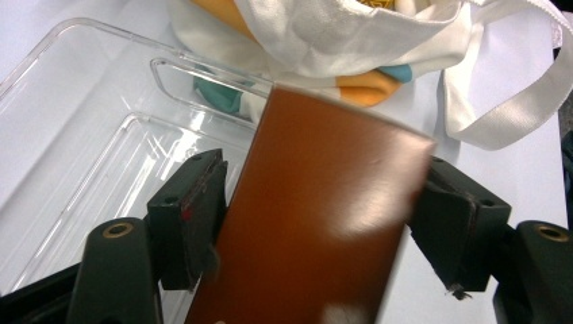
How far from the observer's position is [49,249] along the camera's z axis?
0.163 m

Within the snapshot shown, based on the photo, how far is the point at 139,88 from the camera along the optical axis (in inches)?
8.23

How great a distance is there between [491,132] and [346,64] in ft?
0.343

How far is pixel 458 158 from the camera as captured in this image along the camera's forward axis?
0.218 meters

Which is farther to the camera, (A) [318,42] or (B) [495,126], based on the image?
(B) [495,126]

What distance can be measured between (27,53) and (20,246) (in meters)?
0.140

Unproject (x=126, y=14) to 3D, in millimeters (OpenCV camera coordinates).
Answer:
(-129, -119, 234)

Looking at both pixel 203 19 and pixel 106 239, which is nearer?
pixel 106 239

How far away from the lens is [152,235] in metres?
0.070

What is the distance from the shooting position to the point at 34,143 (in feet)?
0.607

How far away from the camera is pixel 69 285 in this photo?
6.1cm

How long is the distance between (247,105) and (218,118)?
37mm

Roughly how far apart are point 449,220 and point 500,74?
9.87 inches

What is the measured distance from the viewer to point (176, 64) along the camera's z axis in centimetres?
21.9

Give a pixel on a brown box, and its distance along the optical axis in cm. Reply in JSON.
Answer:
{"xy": [318, 208], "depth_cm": 7.9}

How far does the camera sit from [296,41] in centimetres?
13.1

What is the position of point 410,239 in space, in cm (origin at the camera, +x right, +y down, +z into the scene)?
(8.0, 5.0, 19.0)

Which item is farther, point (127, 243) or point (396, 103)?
point (396, 103)
